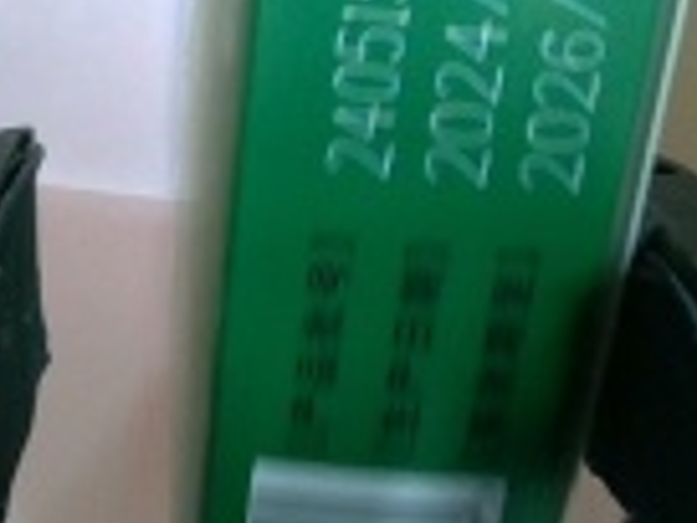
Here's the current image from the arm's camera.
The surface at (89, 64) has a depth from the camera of 21cm.
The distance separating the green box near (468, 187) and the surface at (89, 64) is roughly 15cm.
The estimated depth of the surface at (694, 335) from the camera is 8cm.
